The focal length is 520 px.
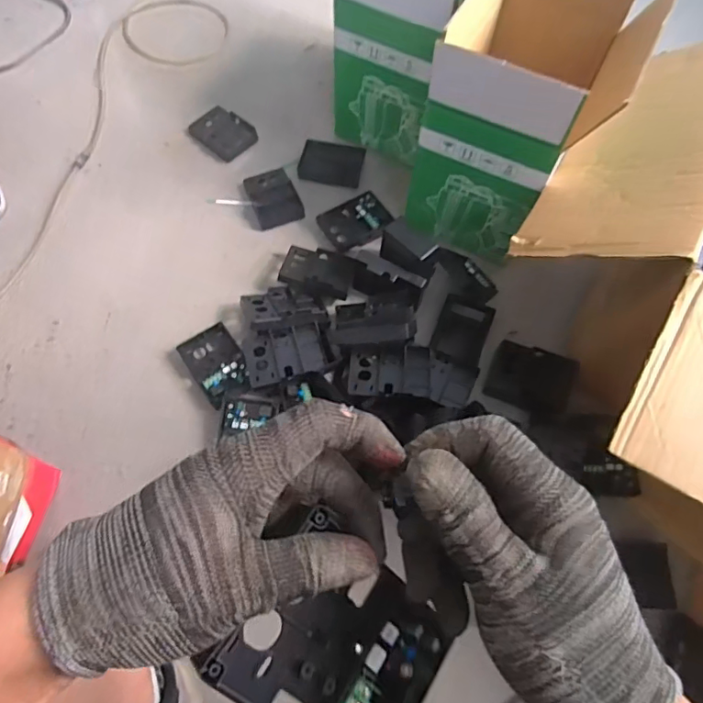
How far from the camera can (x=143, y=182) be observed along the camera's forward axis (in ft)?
3.372

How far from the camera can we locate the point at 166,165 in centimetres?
104.5

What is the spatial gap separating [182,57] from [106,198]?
1.294 ft

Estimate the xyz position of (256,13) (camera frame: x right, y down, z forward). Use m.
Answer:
(-0.217, -0.773, 1.190)

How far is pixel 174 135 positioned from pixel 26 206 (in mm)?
314

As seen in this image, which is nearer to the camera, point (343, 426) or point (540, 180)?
point (343, 426)

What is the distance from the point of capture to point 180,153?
105.5 cm

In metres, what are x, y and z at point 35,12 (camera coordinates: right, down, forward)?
(-0.709, -0.760, 1.168)

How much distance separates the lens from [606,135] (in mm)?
749

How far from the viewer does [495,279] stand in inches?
36.60

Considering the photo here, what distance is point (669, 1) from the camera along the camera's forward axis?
689 mm

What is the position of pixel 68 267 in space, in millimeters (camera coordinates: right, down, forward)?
(-502, -149, 925)

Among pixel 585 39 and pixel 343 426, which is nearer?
pixel 343 426

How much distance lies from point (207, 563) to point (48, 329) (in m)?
0.821

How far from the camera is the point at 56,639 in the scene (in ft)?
0.624

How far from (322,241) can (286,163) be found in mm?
202

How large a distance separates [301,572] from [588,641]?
0.117 m

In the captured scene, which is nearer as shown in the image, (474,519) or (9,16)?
(474,519)

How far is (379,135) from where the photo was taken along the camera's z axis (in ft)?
3.320

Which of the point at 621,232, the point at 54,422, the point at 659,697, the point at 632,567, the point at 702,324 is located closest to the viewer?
the point at 659,697

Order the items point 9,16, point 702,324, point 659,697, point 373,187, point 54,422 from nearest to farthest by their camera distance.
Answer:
1. point 659,697
2. point 702,324
3. point 54,422
4. point 373,187
5. point 9,16

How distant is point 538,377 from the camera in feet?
2.717

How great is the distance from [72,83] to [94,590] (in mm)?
1214
